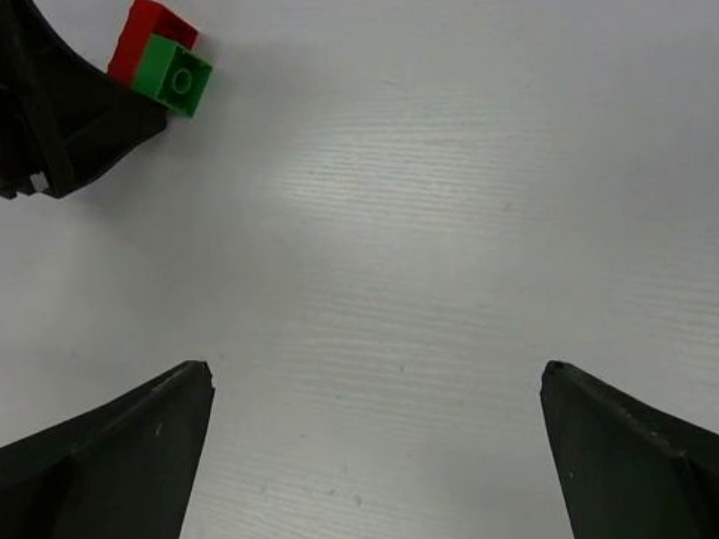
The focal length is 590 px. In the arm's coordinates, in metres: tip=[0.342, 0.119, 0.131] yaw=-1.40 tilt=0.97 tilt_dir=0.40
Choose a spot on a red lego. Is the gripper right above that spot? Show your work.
Red lego: at (149, 17)
Going straight down, the gripper lands at: (470, 357)
Gap right in the image ≈ -0.157 m
Gap up in the image ≈ 0.176 m
Image right, in the arm's axes = (cos(yaw), sin(yaw)) = (cos(-1.40), sin(-1.40)) = (0.170, -0.985)
Image up, in the arm's axes = (-sin(yaw), cos(yaw)) = (0.985, 0.170)
Move = gap right × image right + gap up × image up = -0.157 × (0.170, -0.985) + 0.176 × (0.985, 0.170) = (0.147, 0.185) m
Goal = tip + move = (0.342, 0.119) + (0.147, 0.185) = (0.489, 0.304) m
Length of the move = √(0.147² + 0.185²) = 0.236 m
Lined up (within 0.02 m)? 0.236 ≥ 0.02, so no
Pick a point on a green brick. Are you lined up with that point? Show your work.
Green brick: at (173, 75)
Going straight down, the gripper lands at: (470, 357)
Gap right in the image ≈ -0.145 m
Gap up in the image ≈ 0.145 m
Image right, in the arm's axes = (cos(yaw), sin(yaw)) = (cos(-1.40), sin(-1.40)) = (0.170, -0.985)
Image up, in the arm's axes = (-sin(yaw), cos(yaw)) = (0.985, 0.170)
Move = gap right × image right + gap up × image up = -0.145 × (0.170, -0.985) + 0.145 × (0.985, 0.170) = (0.118, 0.167) m
Goal = tip + move = (0.342, 0.119) + (0.118, 0.167) = (0.460, 0.286) m
Length of the move = √(0.118² + 0.167²) = 0.204 m
Lined up (within 0.02 m)? 0.204 ≥ 0.02, so no
